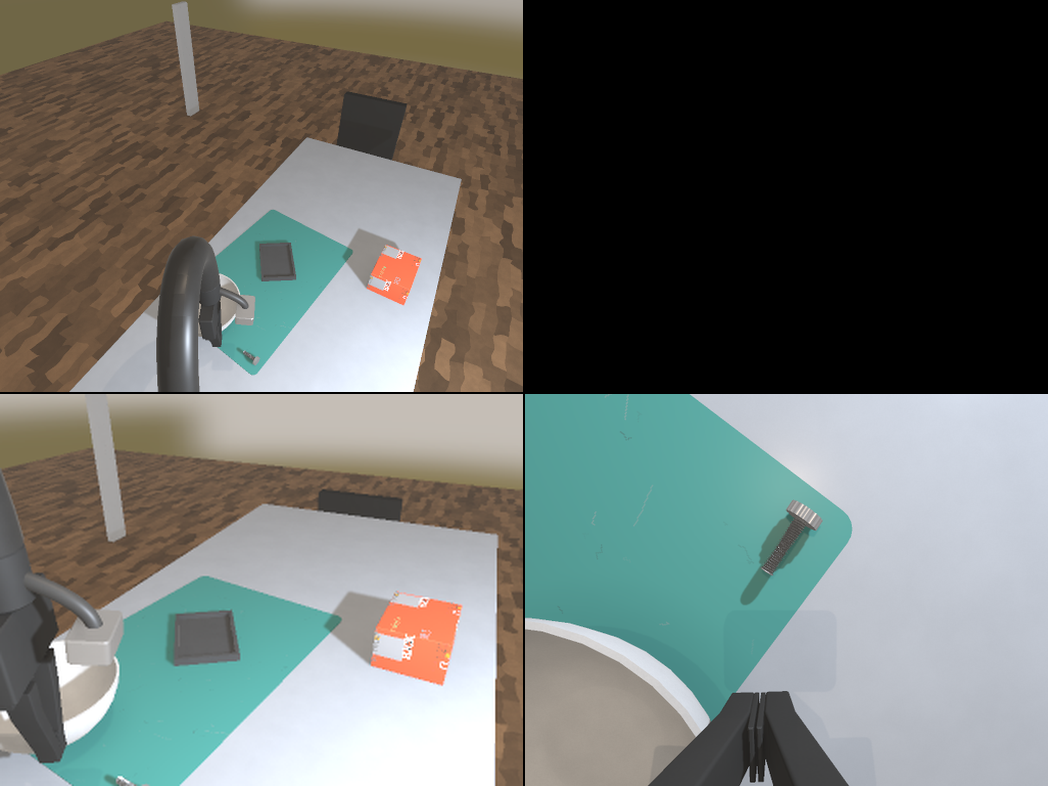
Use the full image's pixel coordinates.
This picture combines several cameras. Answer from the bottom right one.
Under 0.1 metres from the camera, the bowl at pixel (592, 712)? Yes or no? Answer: No.
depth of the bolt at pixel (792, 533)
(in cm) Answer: About 16.3 centimetres.
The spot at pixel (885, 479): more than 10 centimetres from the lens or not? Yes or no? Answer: Yes.
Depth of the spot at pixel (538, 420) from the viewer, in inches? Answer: About 6.7 inches.
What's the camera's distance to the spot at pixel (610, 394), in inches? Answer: About 6.6 inches.
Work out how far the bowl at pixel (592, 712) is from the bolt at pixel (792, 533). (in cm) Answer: About 15.2 centimetres.
